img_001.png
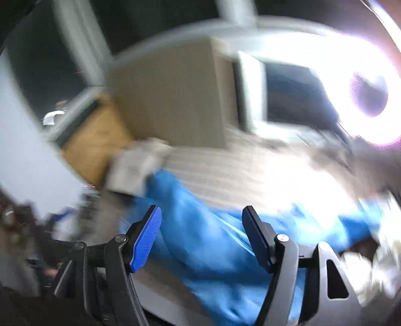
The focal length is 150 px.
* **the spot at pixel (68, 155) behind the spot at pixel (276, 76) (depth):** 9.0 centimetres
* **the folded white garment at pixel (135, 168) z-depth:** 56.6 centimetres
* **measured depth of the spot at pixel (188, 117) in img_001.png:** 59.6 centimetres
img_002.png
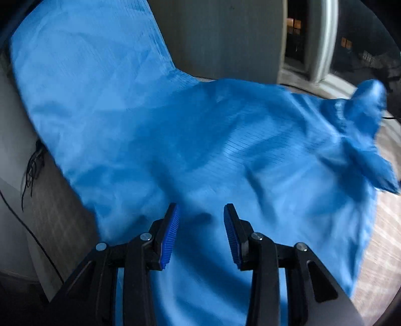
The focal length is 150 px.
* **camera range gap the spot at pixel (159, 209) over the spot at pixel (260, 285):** 10.2 centimetres
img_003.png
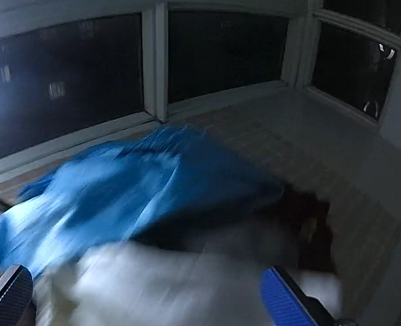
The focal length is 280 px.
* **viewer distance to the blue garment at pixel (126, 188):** 22.7 centimetres
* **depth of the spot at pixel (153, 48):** 65.5 centimetres
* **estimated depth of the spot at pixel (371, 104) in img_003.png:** 95.4 centimetres
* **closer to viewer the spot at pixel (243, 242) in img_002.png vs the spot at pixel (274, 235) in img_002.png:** the spot at pixel (243, 242) in img_002.png
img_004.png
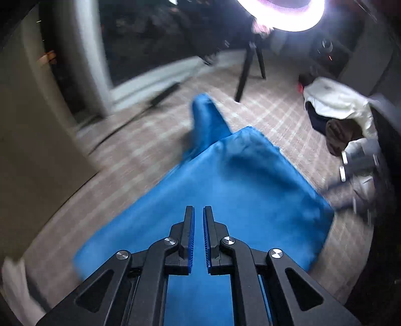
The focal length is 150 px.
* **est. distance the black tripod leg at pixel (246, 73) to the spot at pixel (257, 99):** 7.8 centimetres
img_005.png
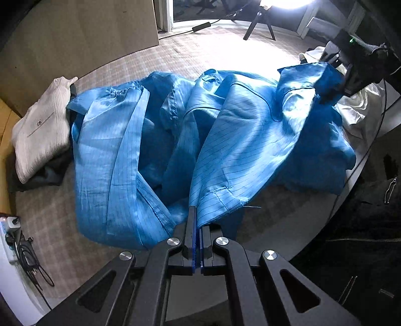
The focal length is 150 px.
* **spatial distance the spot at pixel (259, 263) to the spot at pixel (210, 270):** 2.6 centimetres
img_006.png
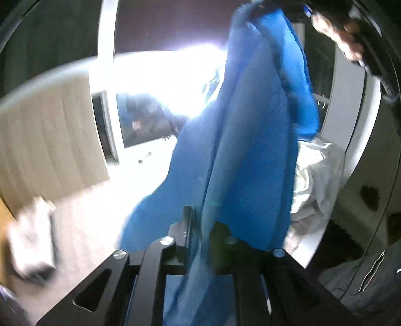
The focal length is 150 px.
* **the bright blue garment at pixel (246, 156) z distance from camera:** 8.5 centimetres
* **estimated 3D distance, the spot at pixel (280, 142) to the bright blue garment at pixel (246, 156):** 2.3 centimetres
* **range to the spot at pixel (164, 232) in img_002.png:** 8.4 centimetres
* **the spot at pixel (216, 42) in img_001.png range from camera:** 36.8 centimetres
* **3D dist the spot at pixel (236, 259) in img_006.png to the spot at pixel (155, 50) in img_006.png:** 60.3 centimetres
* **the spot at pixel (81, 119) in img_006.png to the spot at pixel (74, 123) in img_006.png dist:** 2.4 centimetres
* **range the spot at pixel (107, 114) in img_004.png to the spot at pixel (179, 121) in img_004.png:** 16.0 centimetres
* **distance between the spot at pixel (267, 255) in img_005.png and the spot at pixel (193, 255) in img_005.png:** 4.0 centimetres
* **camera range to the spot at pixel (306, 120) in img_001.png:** 53.2 centimetres
